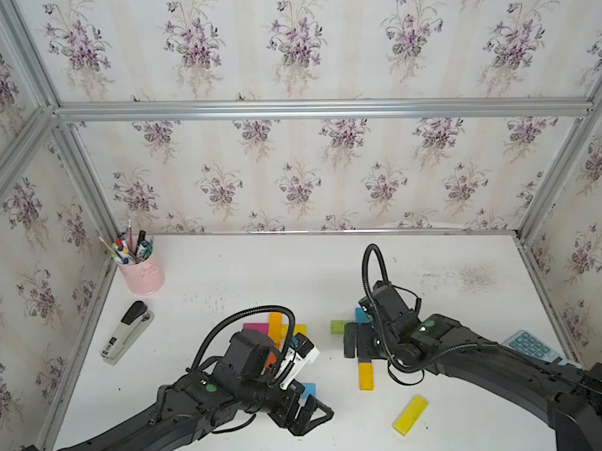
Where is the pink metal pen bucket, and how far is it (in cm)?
(146, 278), 104.6 cm
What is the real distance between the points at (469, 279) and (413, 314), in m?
0.517
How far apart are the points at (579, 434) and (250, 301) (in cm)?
77.7
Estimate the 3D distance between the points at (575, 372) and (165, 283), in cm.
93.4
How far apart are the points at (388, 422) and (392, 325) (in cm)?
31.5
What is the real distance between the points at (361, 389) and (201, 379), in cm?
43.0
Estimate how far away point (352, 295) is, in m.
1.104
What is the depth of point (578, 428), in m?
0.440
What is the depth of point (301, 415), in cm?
69.8
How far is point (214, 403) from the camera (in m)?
0.585
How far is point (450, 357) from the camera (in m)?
0.585
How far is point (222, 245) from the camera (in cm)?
124.9
